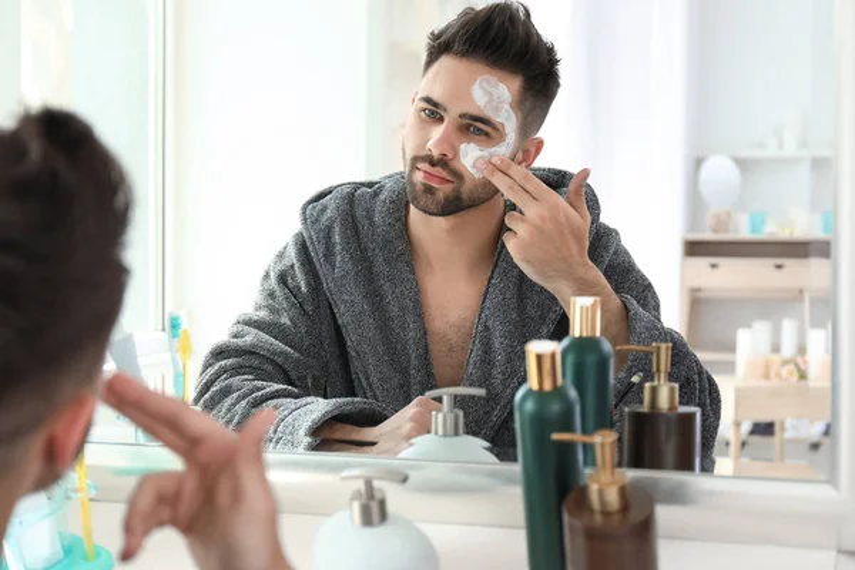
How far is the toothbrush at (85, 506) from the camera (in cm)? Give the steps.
Edges: (79, 455), (90, 561)
True size parallel to the image plane ≈ 10.0 cm
Size in pixels = sqrt((90 - 79)^2 + (561 - 455)^2) = 107 px
Focal length ≈ 900 px
Distance from the camera = focal length * true size / size in pixels = 900 * 10.0 / 107 = 84.1 cm
